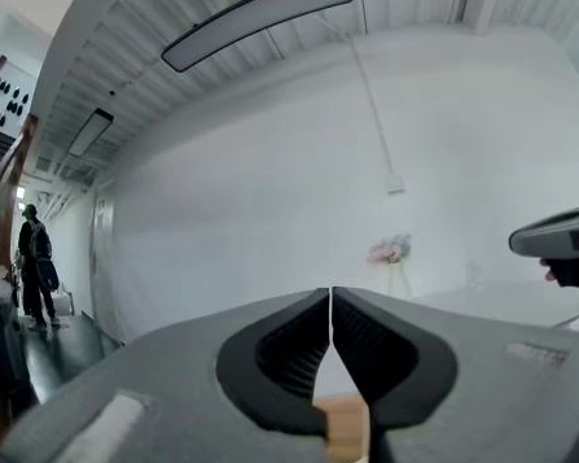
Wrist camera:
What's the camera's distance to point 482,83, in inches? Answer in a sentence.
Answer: In camera coordinates, point 482,83 has a depth of 25.1 in.
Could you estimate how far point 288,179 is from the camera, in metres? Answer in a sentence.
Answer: The z-distance from the camera to point 288,179 is 1.166 m.
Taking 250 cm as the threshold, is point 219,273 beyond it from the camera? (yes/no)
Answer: No.
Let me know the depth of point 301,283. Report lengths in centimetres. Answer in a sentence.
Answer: Point 301,283 lies at roughly 108.9 cm from the camera.
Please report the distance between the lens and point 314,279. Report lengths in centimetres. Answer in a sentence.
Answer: The depth of point 314,279 is 105.8 cm.
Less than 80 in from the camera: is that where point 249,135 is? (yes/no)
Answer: Yes.
